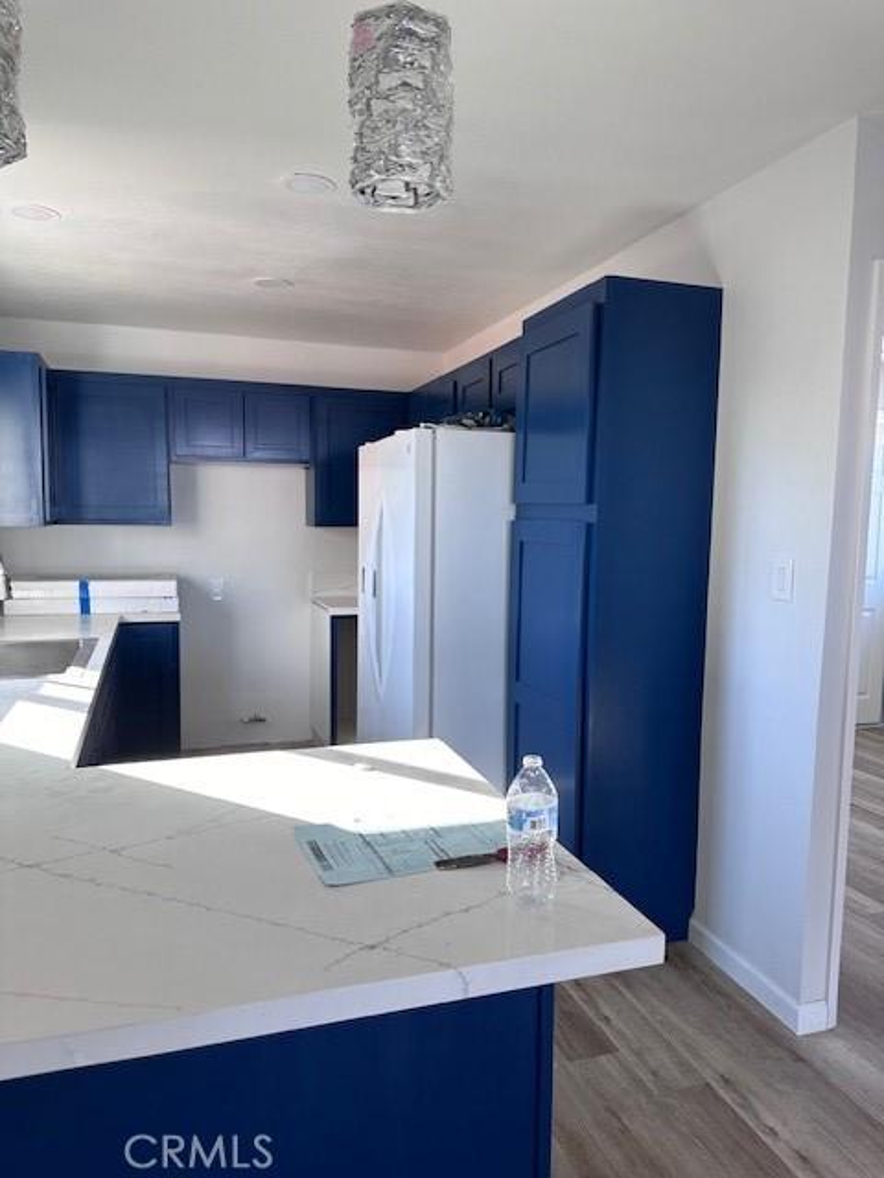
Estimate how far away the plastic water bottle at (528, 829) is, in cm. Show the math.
Opposite edges: (531, 755), (531, 900)
True size ≈ 20.9 cm
Size in the image = 900 - 755 = 145 px
Focal length ≈ 810 px
Depth = focal length * true size / size in the image = 810 * 20.9 / 145 = 116.8 cm
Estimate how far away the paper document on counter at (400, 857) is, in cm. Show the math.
Opposite edges: (304, 853), (506, 849)
True size ≈ 29.9 cm
Size in the image = sqrt((506 - 304)^2 + (853 - 849)^2) = 202 px
Depth = focal length * true size / size in the image = 810 * 29.9 / 202 = 119.9 cm
